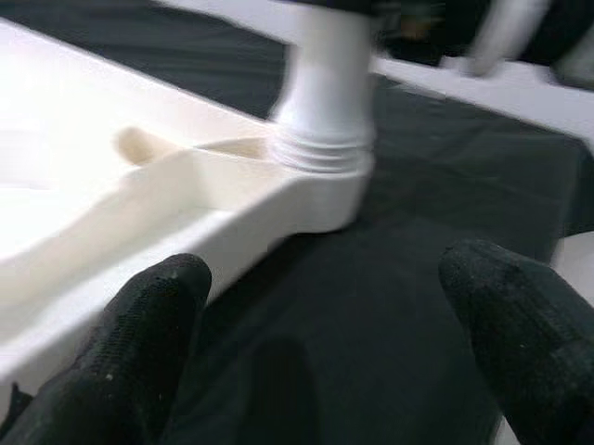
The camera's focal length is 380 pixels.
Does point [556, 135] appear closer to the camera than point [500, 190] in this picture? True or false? False.
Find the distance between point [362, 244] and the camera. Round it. It's roughly 0.21 m from the lens.
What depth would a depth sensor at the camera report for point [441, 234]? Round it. I'd say 0.22 m.
